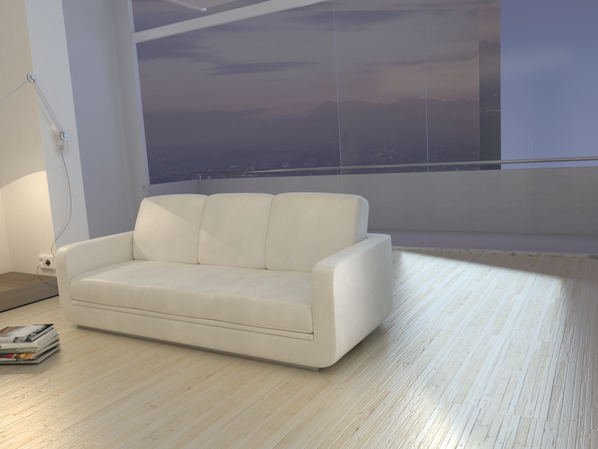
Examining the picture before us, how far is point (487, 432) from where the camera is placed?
2008mm

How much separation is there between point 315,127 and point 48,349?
344 inches

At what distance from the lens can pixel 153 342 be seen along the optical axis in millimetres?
3215

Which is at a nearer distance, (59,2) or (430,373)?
(430,373)

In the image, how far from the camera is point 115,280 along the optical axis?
3.33m

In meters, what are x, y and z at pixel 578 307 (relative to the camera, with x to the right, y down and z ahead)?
(1.83, 0.55, 3.40)

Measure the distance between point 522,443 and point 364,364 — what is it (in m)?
0.93

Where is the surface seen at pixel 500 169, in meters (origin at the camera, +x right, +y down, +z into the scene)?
(1.96, -0.53, 5.02)

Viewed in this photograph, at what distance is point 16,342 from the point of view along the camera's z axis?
117 inches

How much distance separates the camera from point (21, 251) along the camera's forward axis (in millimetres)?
4754

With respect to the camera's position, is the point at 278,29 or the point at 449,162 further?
the point at 278,29

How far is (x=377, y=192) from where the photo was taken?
5694mm

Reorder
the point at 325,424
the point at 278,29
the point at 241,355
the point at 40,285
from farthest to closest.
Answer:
the point at 278,29 → the point at 40,285 → the point at 241,355 → the point at 325,424

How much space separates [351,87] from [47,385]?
4229 millimetres

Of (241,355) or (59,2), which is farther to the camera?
(59,2)

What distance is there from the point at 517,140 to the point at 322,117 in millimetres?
6593

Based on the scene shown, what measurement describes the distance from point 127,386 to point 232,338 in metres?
0.59

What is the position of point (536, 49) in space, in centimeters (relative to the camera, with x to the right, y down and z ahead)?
(216, -159, 472)

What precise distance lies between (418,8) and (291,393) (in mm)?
4223

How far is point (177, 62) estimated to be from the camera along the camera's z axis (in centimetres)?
1050

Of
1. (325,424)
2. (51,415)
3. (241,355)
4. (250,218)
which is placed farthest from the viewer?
(250,218)

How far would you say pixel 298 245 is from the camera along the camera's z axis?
323 centimetres

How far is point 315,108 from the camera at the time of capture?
11087 mm
